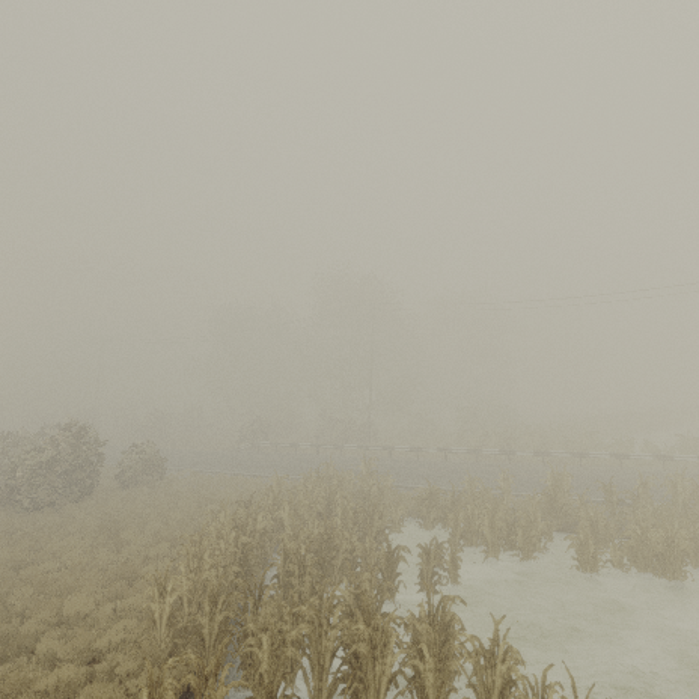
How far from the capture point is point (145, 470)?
27.5 m

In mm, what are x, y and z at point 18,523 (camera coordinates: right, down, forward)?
(-12123, 6355, 19623)

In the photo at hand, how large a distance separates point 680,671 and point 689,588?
447cm

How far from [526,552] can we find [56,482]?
65.8 feet

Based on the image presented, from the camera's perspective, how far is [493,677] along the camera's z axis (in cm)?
760

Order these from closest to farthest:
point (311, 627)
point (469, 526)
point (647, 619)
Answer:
point (311, 627), point (647, 619), point (469, 526)

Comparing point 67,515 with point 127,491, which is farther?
point 127,491

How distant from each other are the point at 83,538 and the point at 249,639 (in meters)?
11.3

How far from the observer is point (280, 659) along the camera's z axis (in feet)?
27.1

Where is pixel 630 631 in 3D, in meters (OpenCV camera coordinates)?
(6.44, 6.41, 11.19)

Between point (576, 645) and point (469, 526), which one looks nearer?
point (576, 645)

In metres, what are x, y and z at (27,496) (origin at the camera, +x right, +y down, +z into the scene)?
(-15.09, 6.85, 24.95)

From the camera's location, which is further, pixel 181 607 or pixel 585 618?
pixel 585 618

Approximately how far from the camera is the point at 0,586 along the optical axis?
46.5 feet

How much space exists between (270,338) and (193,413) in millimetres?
14503

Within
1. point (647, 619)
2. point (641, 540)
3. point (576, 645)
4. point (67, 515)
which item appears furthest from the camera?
point (67, 515)

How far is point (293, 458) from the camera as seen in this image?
1338 inches

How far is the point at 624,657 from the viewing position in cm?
1023

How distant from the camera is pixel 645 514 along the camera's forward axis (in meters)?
14.4

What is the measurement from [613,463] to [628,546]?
15.9 meters
